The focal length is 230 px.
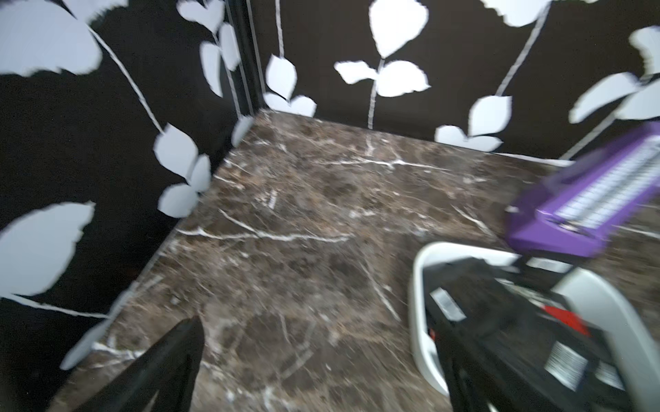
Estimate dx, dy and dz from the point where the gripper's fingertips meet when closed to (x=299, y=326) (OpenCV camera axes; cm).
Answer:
(-3.3, 10.6, 21.0)

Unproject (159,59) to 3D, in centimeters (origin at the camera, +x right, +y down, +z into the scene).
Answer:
(-25.1, -20.2, 35.3)

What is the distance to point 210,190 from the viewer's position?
1.433ft

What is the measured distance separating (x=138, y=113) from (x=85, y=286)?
0.774ft

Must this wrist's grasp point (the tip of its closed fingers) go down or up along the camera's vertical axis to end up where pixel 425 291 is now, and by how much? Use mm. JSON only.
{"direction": "down", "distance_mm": 59}

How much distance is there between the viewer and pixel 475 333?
0.246 m

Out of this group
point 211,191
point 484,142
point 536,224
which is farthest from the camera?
point 484,142

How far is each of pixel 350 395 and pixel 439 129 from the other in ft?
1.691

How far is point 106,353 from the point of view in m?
0.282

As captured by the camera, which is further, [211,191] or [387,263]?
[211,191]

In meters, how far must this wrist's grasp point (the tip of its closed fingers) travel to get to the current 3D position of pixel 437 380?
0.204

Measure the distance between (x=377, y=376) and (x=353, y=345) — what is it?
0.131 feet

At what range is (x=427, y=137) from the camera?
55.9 centimetres

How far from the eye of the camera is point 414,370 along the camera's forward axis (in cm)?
28.0

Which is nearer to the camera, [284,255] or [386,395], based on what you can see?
[386,395]

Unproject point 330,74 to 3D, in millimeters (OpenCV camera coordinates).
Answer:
(16, -264, 519)

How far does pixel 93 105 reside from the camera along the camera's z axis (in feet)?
0.932

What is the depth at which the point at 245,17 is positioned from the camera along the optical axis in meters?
0.475

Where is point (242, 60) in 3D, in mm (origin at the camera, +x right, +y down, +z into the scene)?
(-187, -301, 531)

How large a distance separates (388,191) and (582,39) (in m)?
0.375

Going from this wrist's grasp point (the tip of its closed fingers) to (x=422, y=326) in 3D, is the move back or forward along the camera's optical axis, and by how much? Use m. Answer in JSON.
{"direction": "forward", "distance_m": 0.155}

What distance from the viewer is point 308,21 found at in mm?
457

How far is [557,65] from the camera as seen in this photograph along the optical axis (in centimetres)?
40.1

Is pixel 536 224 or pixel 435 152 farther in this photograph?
pixel 435 152

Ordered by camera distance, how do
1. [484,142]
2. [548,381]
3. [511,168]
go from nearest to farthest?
[548,381], [511,168], [484,142]

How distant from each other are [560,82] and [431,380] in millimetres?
521

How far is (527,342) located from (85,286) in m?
0.536
